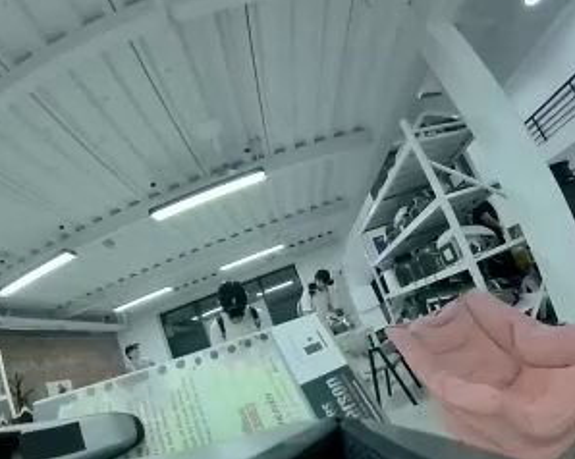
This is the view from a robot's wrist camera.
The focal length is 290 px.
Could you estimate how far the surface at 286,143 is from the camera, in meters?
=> about 3.251m
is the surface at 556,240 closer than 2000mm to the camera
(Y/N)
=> Y
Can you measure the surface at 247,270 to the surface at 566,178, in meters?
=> about 5.267m
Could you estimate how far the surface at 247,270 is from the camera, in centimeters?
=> about 585.3cm
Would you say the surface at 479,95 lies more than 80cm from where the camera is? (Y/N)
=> Y
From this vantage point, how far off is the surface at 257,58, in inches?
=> about 83.3in
